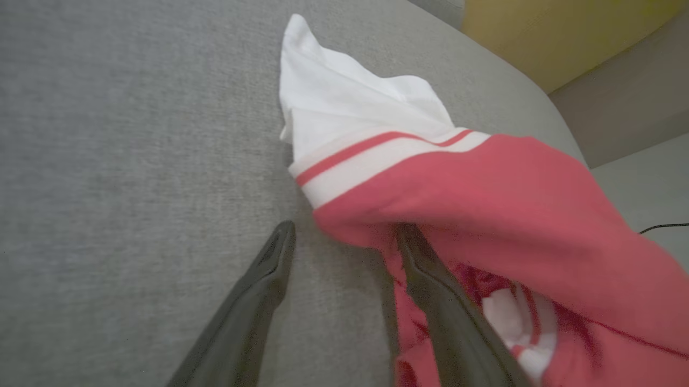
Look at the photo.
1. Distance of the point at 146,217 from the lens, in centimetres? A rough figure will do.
8 centimetres
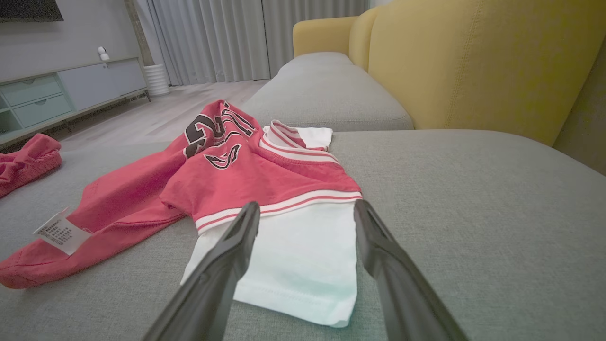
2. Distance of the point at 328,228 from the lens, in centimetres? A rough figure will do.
21 centimetres
